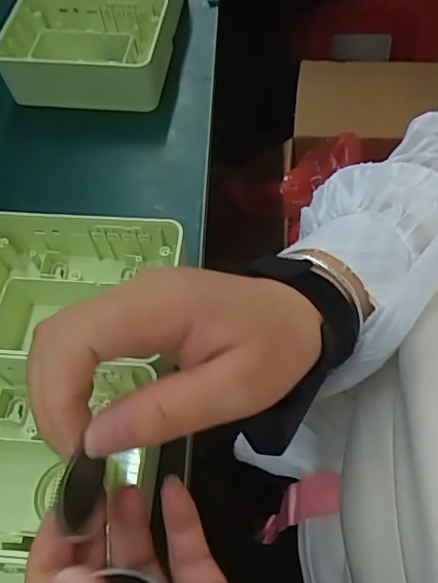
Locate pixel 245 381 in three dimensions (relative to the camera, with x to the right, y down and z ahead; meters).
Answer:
(0.010, 0.035, 0.197)

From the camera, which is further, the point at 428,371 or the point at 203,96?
the point at 203,96

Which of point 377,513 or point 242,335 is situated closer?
point 242,335

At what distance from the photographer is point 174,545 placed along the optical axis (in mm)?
215

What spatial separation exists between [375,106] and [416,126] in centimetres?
68.1

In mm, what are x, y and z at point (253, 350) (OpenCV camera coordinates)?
(14, 23, 199)

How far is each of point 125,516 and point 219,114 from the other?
3.859 ft

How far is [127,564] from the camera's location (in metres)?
0.21

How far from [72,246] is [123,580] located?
23.7 cm

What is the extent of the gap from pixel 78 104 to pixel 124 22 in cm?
9.9

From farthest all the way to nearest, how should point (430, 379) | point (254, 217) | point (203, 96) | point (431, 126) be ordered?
point (254, 217) > point (203, 96) > point (431, 126) > point (430, 379)

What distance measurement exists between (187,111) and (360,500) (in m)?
0.35

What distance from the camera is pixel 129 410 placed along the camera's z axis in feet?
0.60

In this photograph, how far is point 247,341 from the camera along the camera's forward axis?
0.647ft

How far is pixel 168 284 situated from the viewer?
188mm

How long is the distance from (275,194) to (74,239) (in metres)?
0.56

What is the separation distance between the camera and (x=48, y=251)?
37.5cm

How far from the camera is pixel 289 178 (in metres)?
0.89

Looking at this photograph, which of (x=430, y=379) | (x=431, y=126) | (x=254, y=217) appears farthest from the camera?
(x=254, y=217)

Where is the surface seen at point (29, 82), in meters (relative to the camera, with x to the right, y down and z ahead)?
(-0.167, -0.184, 0.452)

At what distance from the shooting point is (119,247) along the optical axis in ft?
1.21

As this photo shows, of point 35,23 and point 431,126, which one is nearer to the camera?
point 431,126

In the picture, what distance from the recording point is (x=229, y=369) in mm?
194
